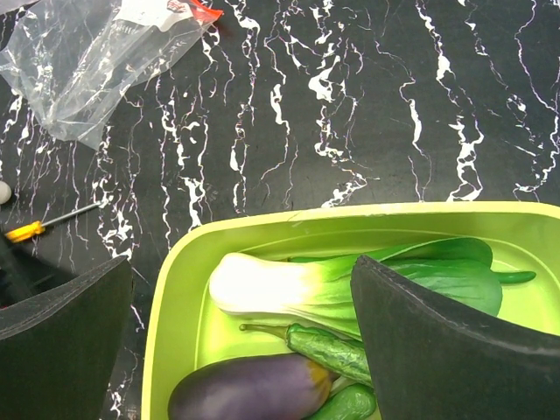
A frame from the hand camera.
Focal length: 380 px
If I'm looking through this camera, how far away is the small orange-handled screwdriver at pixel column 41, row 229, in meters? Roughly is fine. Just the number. 0.47
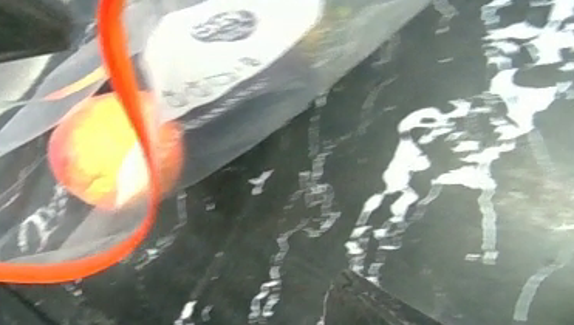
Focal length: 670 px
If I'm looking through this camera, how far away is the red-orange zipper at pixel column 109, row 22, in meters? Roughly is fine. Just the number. 0.18
